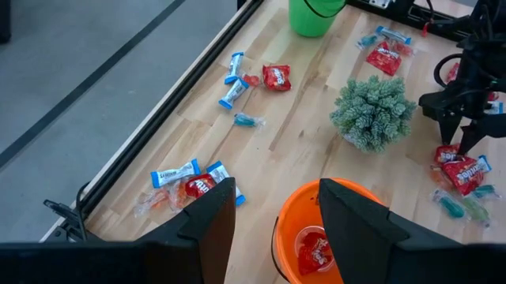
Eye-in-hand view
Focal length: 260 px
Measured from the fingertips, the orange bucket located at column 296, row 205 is 28.3 cm away.
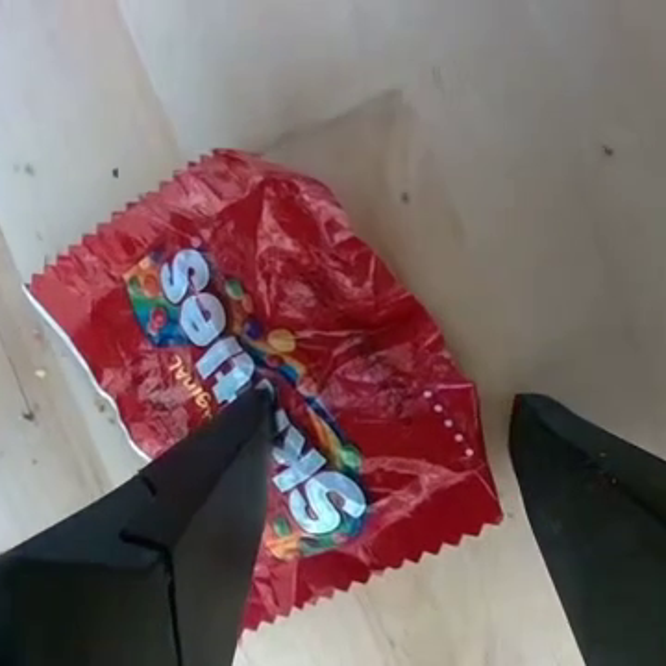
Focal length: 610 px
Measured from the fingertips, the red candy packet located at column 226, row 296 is 4.1 cm away.
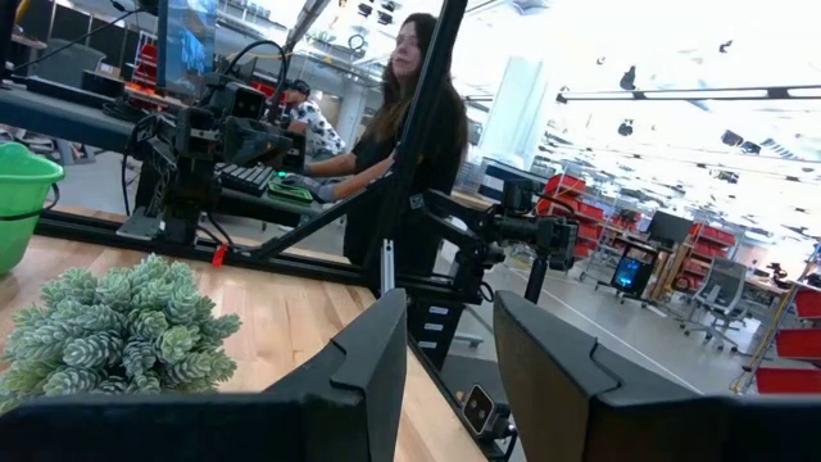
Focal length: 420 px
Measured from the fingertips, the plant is 26.4 cm away.
